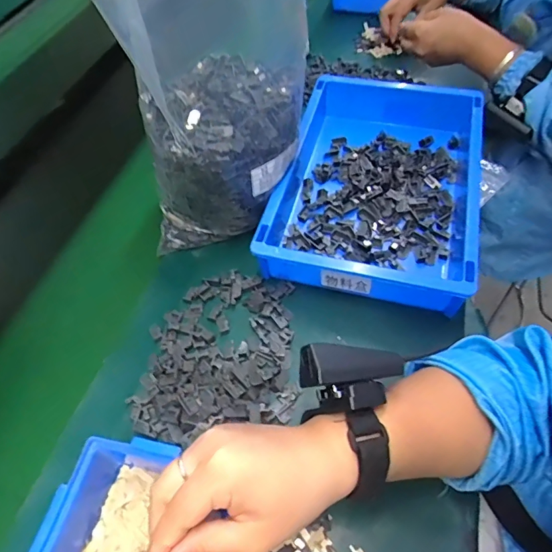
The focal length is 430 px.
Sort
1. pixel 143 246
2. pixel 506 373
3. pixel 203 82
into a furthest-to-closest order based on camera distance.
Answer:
pixel 143 246, pixel 203 82, pixel 506 373

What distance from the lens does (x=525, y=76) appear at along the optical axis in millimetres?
561

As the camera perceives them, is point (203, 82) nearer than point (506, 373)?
No

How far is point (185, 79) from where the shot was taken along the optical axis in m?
0.449

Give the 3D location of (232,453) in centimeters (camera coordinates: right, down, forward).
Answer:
(-2.5, 10.2, 24.5)

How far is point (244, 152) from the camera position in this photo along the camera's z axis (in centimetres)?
40.1

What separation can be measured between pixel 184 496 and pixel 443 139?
53.5 centimetres

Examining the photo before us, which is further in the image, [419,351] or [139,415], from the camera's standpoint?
[419,351]

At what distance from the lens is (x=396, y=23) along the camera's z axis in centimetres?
70.6

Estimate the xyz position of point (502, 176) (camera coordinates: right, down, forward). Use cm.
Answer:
(28.5, -12.5, 53.6)

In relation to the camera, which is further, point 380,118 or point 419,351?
point 380,118

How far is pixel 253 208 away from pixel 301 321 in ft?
0.430

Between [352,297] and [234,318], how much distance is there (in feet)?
0.413

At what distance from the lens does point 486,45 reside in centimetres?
56.7

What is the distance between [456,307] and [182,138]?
301mm

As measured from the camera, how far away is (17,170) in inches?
25.24

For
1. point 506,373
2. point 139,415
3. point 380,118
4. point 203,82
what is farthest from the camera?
point 380,118

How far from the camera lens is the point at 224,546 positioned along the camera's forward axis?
0.806 ft

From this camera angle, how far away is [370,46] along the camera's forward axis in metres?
0.743

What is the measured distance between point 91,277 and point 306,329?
24.9 cm

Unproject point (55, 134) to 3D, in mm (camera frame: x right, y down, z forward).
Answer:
(-358, -230, 693)

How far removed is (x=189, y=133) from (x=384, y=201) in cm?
23.5

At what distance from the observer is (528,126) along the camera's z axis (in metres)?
0.548
